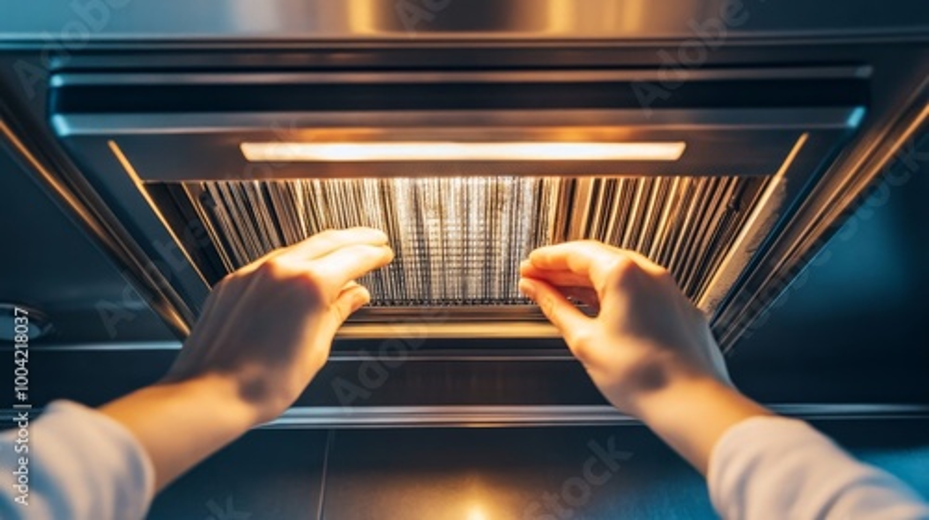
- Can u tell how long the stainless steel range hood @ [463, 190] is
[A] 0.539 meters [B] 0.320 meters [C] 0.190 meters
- A
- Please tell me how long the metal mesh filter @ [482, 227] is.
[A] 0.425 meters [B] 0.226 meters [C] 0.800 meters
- A
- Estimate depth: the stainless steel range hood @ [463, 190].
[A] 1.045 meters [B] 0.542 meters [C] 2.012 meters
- A
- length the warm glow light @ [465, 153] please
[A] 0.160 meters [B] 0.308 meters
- B
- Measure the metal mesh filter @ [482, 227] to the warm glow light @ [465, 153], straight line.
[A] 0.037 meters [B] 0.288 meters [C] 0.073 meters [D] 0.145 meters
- D
